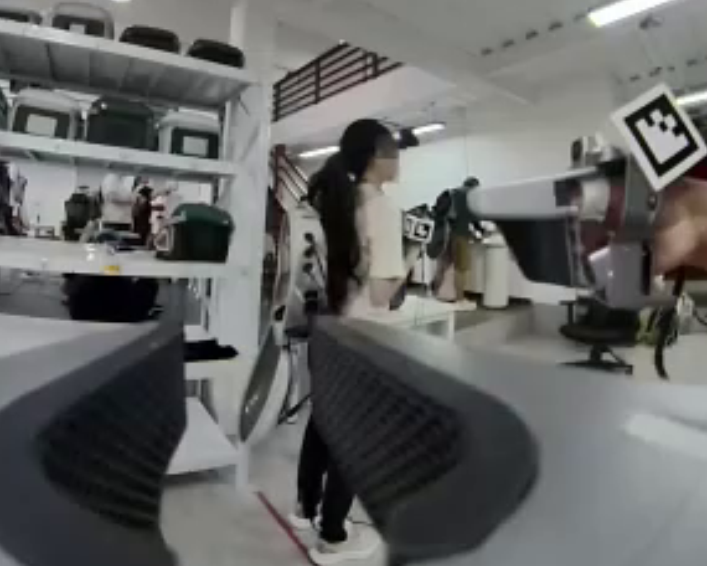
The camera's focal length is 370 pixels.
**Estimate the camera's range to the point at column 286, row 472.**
That's 191.8 centimetres.

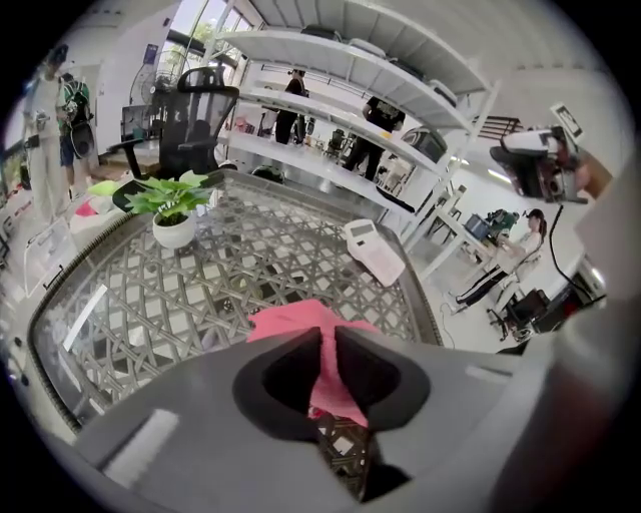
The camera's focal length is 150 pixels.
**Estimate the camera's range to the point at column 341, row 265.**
That's 29.6 centimetres.

